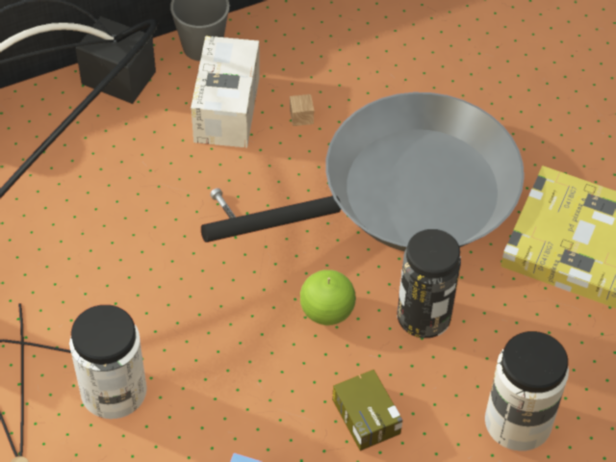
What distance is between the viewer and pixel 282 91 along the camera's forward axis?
6.407 feet

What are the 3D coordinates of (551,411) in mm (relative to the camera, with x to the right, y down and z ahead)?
(256, 190, 1594)

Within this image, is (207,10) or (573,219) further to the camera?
(207,10)

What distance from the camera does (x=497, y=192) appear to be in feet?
6.101

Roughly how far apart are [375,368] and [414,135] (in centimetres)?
34.2

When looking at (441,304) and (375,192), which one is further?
(375,192)

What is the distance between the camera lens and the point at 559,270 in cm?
176.0

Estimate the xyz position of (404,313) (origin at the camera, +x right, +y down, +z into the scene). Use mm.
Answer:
(110, 93, 1714)

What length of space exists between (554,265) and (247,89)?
1.416 feet

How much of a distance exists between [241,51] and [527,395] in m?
0.607

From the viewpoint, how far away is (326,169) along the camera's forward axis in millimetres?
1823

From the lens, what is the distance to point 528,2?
2052 mm

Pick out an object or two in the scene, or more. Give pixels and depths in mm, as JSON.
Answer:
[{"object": "pan", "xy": [409, 173], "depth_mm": 1874}]

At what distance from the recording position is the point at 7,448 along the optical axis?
1652 millimetres

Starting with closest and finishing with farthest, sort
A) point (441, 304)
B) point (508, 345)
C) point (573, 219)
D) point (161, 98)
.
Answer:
point (508, 345) → point (441, 304) → point (573, 219) → point (161, 98)

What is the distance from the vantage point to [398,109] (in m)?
1.901

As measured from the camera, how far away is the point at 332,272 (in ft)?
5.660

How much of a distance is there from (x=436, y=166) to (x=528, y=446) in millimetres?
402
